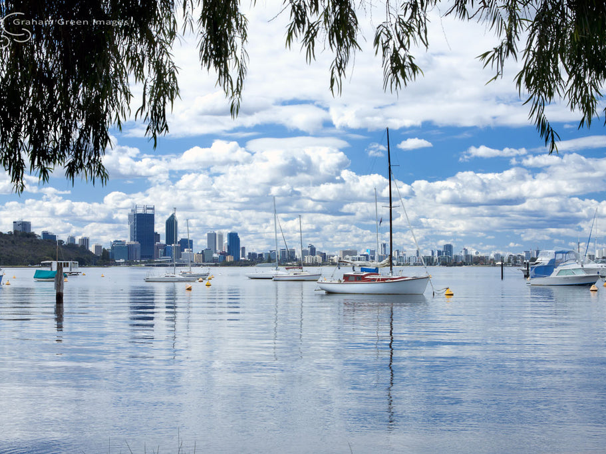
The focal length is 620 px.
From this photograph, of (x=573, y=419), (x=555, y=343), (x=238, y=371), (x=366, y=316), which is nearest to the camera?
(x=573, y=419)

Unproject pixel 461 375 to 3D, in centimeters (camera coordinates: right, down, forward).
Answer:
(441, 412, 1719)

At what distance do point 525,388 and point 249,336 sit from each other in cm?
1377

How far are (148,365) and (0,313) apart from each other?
78.7ft

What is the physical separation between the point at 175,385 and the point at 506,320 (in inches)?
965

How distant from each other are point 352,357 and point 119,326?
15127mm

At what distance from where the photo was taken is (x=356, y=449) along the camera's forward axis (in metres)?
10.5

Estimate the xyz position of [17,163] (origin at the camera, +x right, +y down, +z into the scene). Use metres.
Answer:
(-3.75, -0.83, 8.19)

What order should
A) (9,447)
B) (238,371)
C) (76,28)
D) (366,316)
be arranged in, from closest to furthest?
(76,28)
(9,447)
(238,371)
(366,316)

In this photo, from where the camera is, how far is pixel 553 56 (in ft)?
23.4

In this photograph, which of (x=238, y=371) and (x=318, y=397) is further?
(x=238, y=371)

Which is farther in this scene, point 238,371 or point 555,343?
point 555,343

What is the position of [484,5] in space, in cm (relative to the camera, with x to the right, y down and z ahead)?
(212, -259, 724)

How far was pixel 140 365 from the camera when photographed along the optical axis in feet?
61.1

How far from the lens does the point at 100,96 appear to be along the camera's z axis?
7860 millimetres

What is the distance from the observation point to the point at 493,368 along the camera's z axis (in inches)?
723

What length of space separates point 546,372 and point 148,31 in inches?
586

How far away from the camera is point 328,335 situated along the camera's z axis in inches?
1071

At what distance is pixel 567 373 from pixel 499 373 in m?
1.98

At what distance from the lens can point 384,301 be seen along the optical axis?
50.9 metres

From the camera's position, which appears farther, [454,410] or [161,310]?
[161,310]

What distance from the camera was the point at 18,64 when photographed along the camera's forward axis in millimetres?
7952

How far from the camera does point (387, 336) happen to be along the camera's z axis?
1049 inches
